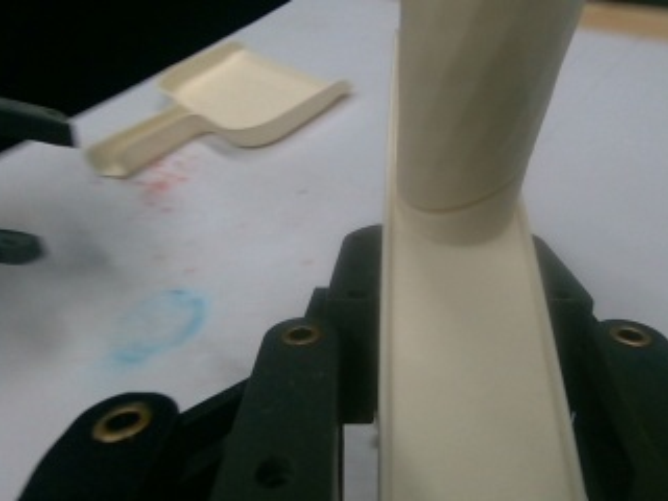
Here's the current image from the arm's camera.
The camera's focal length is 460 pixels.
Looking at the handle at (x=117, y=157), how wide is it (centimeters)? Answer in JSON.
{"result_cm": 2.9}
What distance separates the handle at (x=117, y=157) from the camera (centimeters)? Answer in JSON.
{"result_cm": 34.1}
